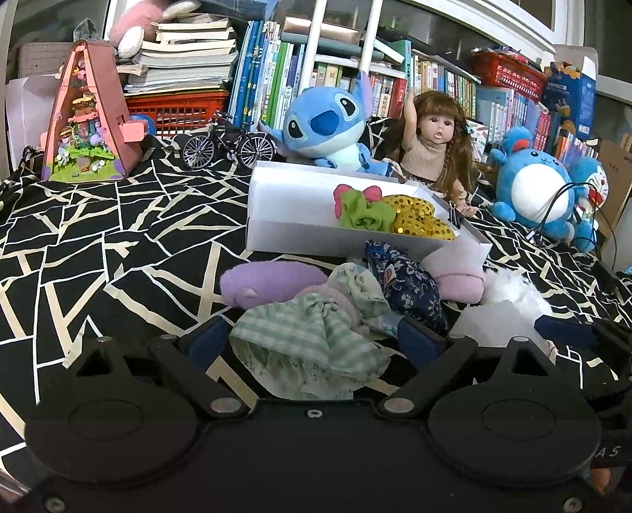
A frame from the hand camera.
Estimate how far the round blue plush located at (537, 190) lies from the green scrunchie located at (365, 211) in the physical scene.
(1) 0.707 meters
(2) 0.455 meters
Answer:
2
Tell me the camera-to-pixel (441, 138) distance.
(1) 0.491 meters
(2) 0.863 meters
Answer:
1
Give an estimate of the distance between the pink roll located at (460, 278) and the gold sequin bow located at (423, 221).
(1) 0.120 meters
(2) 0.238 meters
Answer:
1
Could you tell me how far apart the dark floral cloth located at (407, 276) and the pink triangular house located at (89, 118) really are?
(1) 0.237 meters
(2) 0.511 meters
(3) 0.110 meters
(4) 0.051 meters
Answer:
2
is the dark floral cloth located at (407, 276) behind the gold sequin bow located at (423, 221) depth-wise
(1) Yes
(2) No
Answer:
2
